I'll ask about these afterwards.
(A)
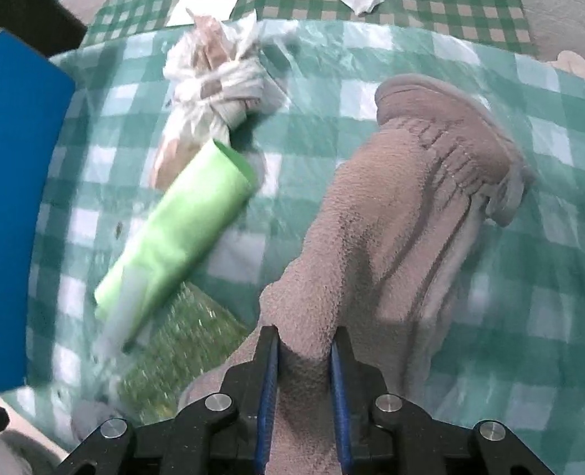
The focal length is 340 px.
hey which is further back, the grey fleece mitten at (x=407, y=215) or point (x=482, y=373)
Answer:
point (x=482, y=373)
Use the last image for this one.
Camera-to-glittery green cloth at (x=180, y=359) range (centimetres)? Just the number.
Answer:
19.2
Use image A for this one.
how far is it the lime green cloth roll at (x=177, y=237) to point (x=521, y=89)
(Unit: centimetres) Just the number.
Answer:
25.1
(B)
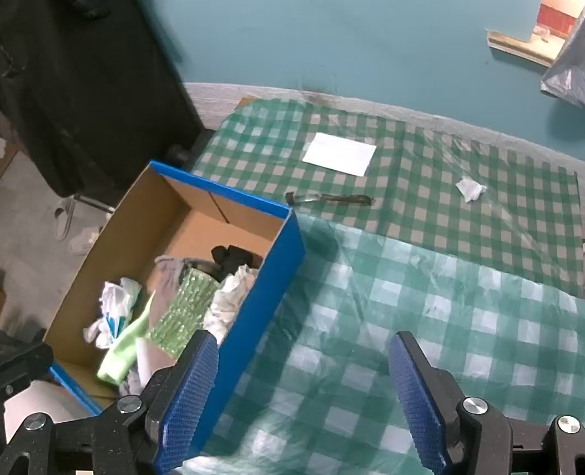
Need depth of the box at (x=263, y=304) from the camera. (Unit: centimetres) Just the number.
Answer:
37.1
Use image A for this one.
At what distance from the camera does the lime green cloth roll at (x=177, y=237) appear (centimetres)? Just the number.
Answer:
20.1
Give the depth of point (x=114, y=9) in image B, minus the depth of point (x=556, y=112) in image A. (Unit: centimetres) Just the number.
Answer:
56.9
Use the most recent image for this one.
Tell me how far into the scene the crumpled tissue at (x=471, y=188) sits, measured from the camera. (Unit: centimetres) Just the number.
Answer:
81.2
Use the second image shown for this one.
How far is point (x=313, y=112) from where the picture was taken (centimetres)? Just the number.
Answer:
102.7
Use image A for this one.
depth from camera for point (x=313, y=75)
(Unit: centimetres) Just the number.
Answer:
21.5
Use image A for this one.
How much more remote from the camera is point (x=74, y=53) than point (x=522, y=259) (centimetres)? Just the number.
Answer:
10.5
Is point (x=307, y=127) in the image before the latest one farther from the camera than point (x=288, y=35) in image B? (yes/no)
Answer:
No.
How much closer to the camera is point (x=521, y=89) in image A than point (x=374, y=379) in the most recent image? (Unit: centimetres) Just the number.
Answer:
18.1
